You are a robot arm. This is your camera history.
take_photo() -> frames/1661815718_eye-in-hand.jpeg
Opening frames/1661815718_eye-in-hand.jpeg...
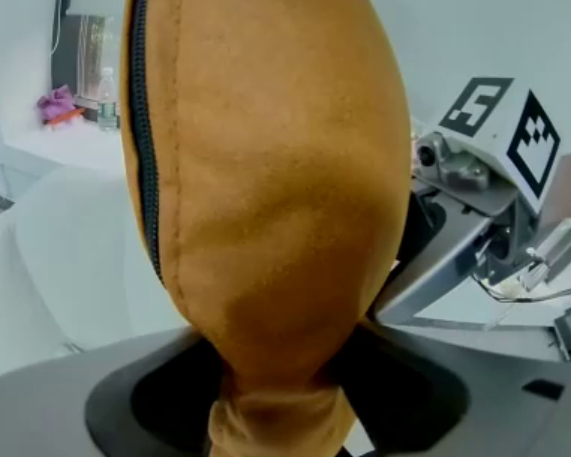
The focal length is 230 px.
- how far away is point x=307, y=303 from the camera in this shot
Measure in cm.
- The depth of point x=307, y=303 is 7.1 centimetres.
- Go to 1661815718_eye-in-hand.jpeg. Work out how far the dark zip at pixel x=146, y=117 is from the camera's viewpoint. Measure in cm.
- The distance between the camera and the dark zip at pixel x=146, y=117 comes out to 5.2 centimetres.
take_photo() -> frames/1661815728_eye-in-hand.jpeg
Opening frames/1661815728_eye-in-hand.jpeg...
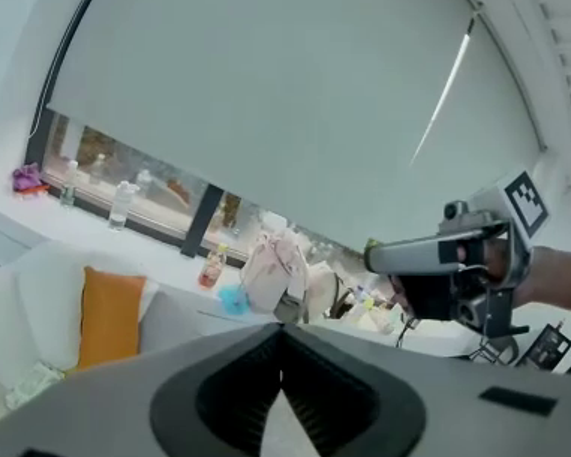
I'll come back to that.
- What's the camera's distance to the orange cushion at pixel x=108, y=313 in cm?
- The estimated depth of the orange cushion at pixel x=108, y=313 from the camera is 54.4 centimetres.
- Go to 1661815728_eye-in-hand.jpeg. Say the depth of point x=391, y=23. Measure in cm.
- The distance from the camera to point x=391, y=23 is 81.9 centimetres.
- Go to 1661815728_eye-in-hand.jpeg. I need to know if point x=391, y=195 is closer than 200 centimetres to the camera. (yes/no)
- Yes.
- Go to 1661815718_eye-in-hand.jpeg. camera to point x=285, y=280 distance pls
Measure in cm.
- Seen from the camera, point x=285, y=280 lies at a depth of 6.7 centimetres.
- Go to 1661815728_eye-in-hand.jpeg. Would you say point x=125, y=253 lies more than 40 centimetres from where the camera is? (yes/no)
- Yes.
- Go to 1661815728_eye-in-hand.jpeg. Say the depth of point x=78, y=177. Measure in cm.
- The z-distance from the camera to point x=78, y=177 is 99.8 centimetres.
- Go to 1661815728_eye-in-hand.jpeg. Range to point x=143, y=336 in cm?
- The distance between the camera and point x=143, y=336 comes out to 65.3 centimetres.
